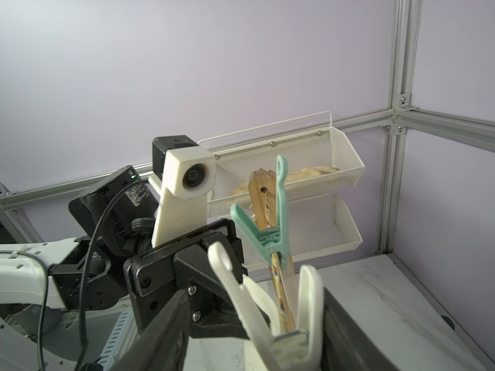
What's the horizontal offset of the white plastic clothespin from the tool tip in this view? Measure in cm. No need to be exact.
Right: 1 cm
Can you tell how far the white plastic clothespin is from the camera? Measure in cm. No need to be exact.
7 cm
